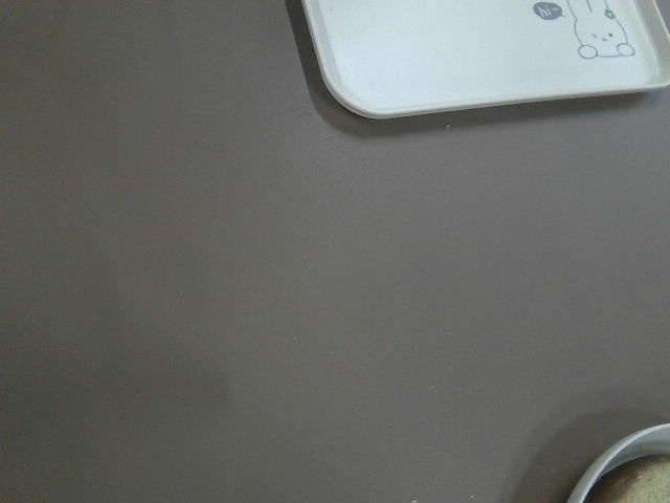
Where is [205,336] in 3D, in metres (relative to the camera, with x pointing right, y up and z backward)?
(-0.067, -0.042, -0.250)

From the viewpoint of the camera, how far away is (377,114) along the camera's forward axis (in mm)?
303

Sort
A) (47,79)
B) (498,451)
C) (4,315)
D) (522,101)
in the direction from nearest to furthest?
(4,315) < (47,79) < (498,451) < (522,101)

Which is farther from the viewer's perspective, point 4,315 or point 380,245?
point 380,245

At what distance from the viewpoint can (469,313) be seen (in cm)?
29.6

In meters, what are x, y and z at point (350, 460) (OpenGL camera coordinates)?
(0.008, -0.108, -0.256)

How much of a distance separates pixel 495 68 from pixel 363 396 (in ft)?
0.805

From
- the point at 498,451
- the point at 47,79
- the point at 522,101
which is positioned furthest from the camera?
the point at 522,101

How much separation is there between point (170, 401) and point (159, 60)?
18.9 centimetres

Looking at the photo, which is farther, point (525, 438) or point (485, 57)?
point (485, 57)

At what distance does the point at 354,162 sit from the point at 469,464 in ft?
0.614

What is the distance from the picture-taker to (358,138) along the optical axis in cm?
30.3

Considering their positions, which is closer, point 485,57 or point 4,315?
point 4,315

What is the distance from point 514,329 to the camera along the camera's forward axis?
0.302 metres

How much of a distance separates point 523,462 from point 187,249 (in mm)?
226

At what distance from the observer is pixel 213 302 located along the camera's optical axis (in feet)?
0.838

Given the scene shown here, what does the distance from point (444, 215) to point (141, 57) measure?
201 millimetres

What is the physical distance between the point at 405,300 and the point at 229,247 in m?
0.106

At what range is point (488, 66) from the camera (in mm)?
345

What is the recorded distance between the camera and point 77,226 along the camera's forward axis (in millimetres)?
245

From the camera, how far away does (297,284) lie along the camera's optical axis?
0.887ft

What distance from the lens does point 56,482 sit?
0.712 feet

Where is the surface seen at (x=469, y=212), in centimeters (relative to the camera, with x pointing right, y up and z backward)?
(8.6, 2.7, -31.4)
